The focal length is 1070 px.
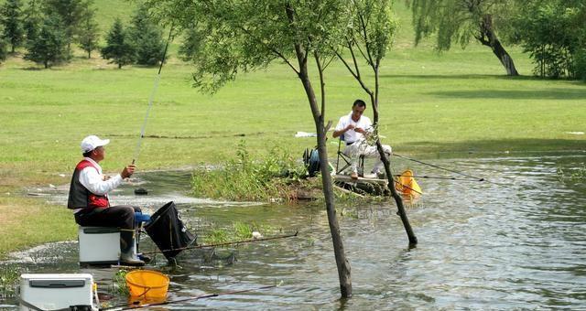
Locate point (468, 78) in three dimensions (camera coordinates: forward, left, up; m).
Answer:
(71.81, -11.72, 5.17)

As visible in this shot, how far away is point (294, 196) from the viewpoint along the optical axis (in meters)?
20.4

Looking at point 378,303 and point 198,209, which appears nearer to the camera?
point 378,303

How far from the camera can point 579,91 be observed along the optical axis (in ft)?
195

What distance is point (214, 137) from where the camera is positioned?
33125mm

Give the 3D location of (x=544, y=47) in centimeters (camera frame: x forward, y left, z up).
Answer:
(7519, -1758, 759)

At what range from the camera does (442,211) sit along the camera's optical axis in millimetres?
18828

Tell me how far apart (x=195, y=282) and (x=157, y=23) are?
10.4ft

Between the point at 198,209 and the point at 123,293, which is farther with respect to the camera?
the point at 198,209

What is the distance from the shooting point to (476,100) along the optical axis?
168 ft

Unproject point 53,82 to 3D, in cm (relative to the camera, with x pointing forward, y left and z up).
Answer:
(6178, 1376, 418)

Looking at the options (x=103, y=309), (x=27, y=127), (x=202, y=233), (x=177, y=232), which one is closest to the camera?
(x=103, y=309)

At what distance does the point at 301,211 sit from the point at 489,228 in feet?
11.8

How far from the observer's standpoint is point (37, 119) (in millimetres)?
39781

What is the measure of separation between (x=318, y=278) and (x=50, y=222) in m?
5.32

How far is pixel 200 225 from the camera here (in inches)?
680

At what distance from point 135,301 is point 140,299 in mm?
82

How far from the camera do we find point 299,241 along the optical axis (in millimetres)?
16062

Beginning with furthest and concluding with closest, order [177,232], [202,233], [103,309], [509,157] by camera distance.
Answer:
[509,157] → [202,233] → [177,232] → [103,309]

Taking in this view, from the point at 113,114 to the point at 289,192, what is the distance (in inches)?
893

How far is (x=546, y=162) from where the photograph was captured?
26469mm

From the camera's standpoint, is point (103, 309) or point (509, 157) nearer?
point (103, 309)

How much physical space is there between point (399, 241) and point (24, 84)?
45286 millimetres
